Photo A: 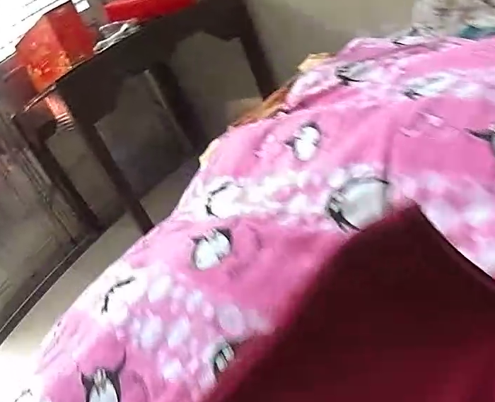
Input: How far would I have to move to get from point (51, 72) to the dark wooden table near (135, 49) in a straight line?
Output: Taking depth into account, point (51, 72) and the dark wooden table near (135, 49) are 46 centimetres apart.
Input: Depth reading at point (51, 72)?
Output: In this image, the depth of point (51, 72) is roughly 172 centimetres.
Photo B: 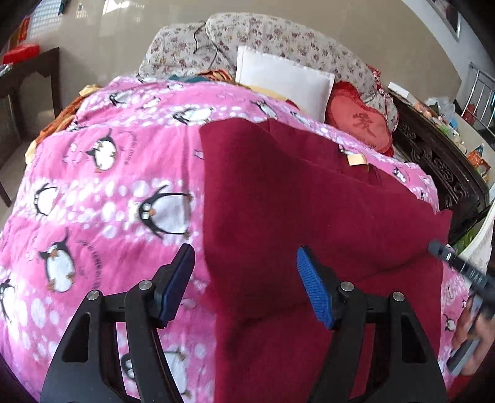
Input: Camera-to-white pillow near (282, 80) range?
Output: Looking through the camera, the white pillow near (282, 80) is about 57 centimetres away.
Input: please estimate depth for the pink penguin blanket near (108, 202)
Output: Relative to the camera, the pink penguin blanket near (108, 202) sits at a depth of 15 centimetres.
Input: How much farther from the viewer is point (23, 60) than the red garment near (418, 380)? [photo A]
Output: The front-to-back separation from the red garment near (418, 380) back to point (23, 60) is 161 centimetres.
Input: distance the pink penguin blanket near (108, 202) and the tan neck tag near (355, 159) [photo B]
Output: The segment joining the pink penguin blanket near (108, 202) and the tan neck tag near (355, 159) has a length of 31 centimetres.
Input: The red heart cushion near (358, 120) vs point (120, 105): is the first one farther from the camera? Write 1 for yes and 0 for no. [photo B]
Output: 1
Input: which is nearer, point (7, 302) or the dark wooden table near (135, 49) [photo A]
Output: Of the two, point (7, 302) and the dark wooden table near (135, 49), the one nearest the camera is the dark wooden table near (135, 49).
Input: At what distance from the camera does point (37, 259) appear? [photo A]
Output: Point (37, 259) lies at roughly 225 centimetres from the camera.
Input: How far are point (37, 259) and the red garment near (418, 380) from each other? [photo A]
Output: Between point (37, 259) and the red garment near (418, 380), the distance is 244 centimetres.
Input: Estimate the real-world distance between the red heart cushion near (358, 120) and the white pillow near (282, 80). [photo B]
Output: The actual distance between the red heart cushion near (358, 120) and the white pillow near (282, 80) is close to 38 centimetres.
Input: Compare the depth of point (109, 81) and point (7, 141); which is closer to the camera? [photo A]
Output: Of point (109, 81) and point (7, 141), the shallower in depth is point (109, 81).
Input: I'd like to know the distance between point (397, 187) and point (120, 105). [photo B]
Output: Measured in 3D, the distance from point (397, 187) to point (120, 105) is 52 centimetres.
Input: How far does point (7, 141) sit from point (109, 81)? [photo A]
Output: The distance separating point (109, 81) and point (7, 141) is roughly 97 centimetres.
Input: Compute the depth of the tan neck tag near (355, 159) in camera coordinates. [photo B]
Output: Measured from the camera, the tan neck tag near (355, 159) is 24 centimetres away.
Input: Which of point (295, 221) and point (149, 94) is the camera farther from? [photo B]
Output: Between point (149, 94) and point (295, 221), the one that lies farther from the camera is point (149, 94).
